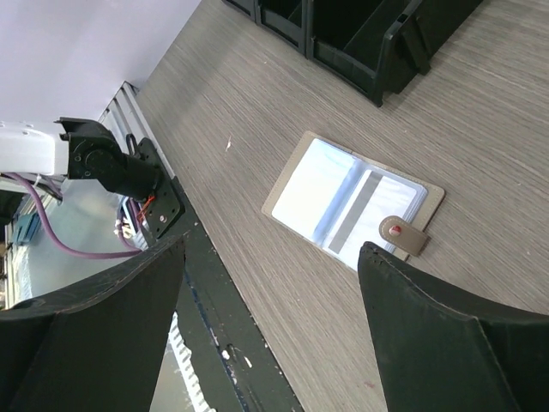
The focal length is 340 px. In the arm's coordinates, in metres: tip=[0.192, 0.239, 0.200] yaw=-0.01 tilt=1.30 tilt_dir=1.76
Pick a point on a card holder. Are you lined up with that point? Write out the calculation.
Card holder: pixel (341, 199)
Where the gripper would land if lowered vertically: (395, 288)
Error right in the image ≈ -0.038 m
Error up in the image ≈ 0.087 m
Image right, in the arm's axes = (cos(yaw), sin(yaw)) = (cos(-0.01), sin(-0.01)) = (1.000, -0.010)
Image up, in the arm's axes = (-sin(yaw), cos(yaw)) = (0.010, 1.000)
Move = error right × image right + error up × image up = -0.038 × (1.000, -0.010) + 0.087 × (0.010, 1.000) = (-0.037, 0.087) m
New position = tip + move = (0.192, 0.239) + (-0.037, 0.087) = (0.155, 0.326) m
Distance to move = √((-0.037)² + 0.087²) = 0.095 m
Lined up (within 0.02 m)? 0.095 ≥ 0.02, so no
